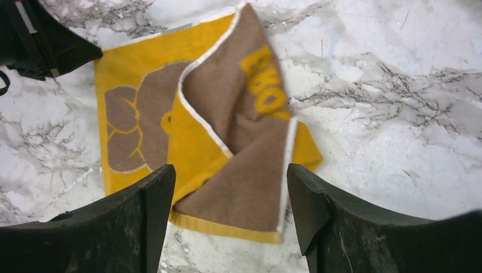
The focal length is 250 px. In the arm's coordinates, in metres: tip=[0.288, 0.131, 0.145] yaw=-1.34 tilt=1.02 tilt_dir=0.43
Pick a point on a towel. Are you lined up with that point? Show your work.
Towel: pixel (195, 113)
Spot straight below the gripper: (269, 167)
Gap right in the picture ≈ -0.087 m
Gap up in the picture ≈ 0.064 m
Picture right, in the arm's axes = (cos(yaw), sin(yaw)) = (cos(-1.34), sin(-1.34)) = (0.229, -0.973)
Picture up, in the arm's axes = (-sin(yaw), cos(yaw)) = (0.973, 0.229)
Move = gap right × picture right + gap up × picture up = -0.087 × (0.229, -0.973) + 0.064 × (0.973, 0.229) = (0.042, 0.099) m
New position = tip + move = (0.288, 0.131) + (0.042, 0.099) = (0.330, 0.230) m
Distance to move = √(0.042² + 0.099²) = 0.108 m
Lined up (within 0.02 m)? 0.108 ≥ 0.02, so no
